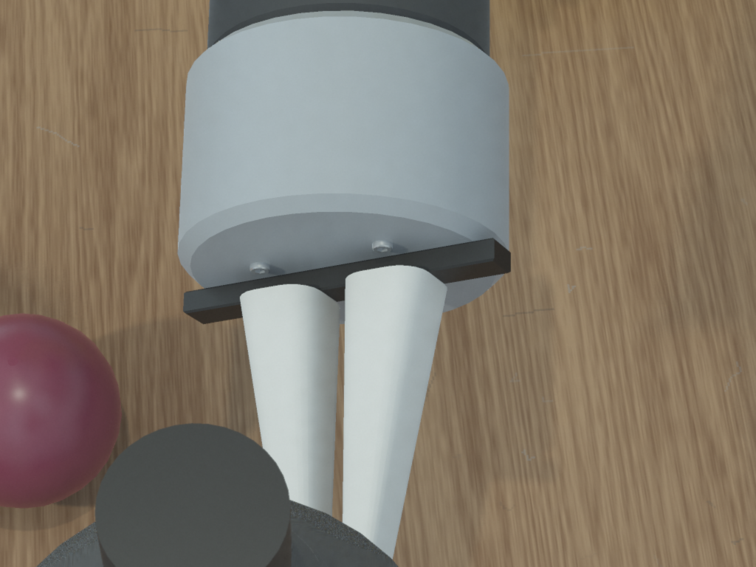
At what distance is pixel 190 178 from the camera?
0.586 meters

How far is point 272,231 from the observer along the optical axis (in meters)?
0.572

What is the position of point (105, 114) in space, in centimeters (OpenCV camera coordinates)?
(-9.0, -5.6, 79.2)

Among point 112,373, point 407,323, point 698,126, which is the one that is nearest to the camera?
point 407,323

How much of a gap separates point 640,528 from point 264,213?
20.4 cm

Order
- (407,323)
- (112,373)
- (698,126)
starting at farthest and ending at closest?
(698,126)
(112,373)
(407,323)

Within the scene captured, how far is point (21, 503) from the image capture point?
68.7 cm

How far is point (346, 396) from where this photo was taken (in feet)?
1.876

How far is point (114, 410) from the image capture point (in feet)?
2.272

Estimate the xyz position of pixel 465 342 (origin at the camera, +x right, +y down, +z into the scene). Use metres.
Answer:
(0.027, 0.019, 0.748)

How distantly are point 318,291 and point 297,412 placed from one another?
0.032 metres

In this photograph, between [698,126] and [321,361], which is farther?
[698,126]

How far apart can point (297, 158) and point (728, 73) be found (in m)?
0.282

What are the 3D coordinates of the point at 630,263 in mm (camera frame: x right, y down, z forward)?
(81, -6, 764)

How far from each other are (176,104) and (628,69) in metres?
0.152

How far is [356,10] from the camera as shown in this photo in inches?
22.91

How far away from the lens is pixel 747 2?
32.38 inches

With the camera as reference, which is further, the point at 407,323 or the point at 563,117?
the point at 563,117

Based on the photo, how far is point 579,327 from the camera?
0.751 metres

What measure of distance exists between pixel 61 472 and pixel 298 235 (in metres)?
0.144

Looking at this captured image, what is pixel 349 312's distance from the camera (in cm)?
57.8

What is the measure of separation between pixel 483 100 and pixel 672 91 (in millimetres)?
228

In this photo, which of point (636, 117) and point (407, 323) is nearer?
point (407, 323)
